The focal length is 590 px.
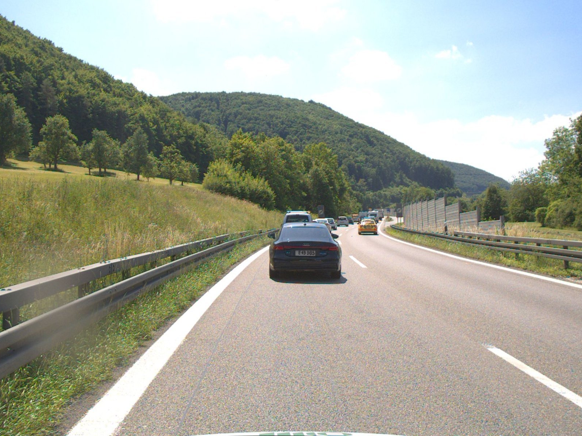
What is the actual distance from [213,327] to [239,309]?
1.72 metres

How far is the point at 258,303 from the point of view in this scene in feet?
35.3

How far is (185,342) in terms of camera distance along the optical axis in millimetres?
7327

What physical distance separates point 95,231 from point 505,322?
598 inches

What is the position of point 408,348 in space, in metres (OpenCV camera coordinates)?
(1.40, 1.48, 7.05)

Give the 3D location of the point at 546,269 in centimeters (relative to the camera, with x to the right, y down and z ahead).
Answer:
(754, 144, 1757)

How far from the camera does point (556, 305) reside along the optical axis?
11044 millimetres

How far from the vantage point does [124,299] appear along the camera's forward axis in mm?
7256

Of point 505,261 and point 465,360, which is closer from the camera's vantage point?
point 465,360

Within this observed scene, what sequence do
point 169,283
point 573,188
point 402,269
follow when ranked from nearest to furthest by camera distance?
point 169,283
point 402,269
point 573,188

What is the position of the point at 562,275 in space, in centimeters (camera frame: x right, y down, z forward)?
(757, 154, 1660)

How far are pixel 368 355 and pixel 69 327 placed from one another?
3.28 m

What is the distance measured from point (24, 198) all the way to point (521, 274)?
16.2 m

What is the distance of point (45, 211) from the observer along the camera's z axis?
19.3 meters

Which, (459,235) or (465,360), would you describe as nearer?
(465,360)

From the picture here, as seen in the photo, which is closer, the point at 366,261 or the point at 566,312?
the point at 566,312

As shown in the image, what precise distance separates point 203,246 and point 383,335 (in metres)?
9.47

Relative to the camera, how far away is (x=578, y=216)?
67388mm

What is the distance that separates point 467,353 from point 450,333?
1.29 meters

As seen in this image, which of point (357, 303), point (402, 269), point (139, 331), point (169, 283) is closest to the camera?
point (139, 331)

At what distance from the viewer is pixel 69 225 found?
19630 millimetres

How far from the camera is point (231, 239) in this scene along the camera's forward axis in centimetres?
2230

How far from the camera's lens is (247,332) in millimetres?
7898
